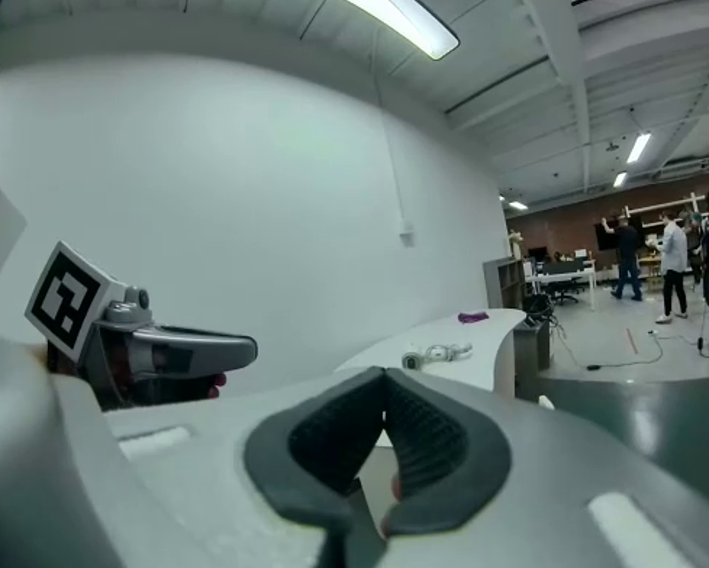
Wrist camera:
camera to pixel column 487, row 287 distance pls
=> I'd say 1830 mm.
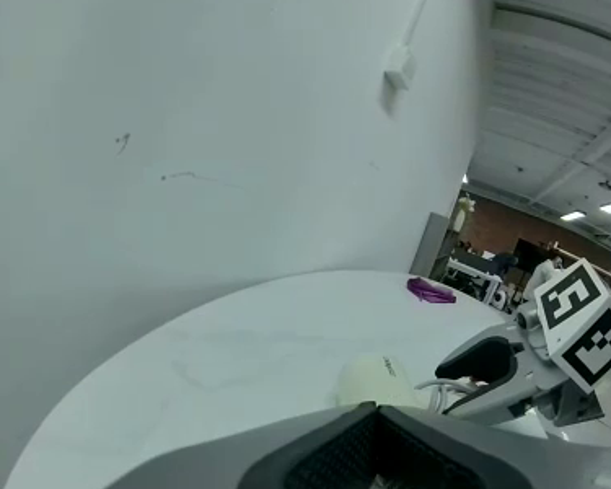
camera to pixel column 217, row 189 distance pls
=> I'd say 380 mm.
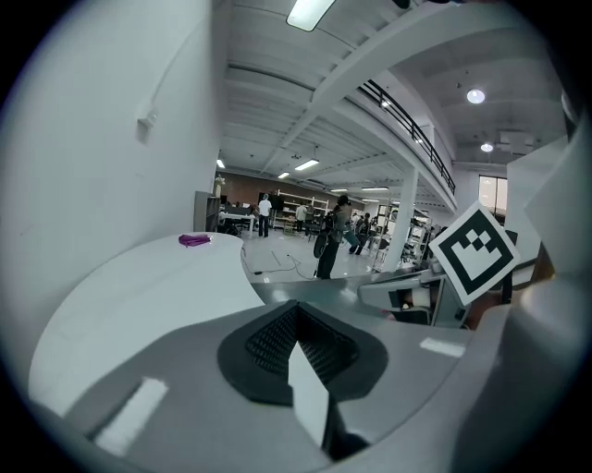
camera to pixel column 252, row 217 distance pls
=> I'd say 4603 mm.
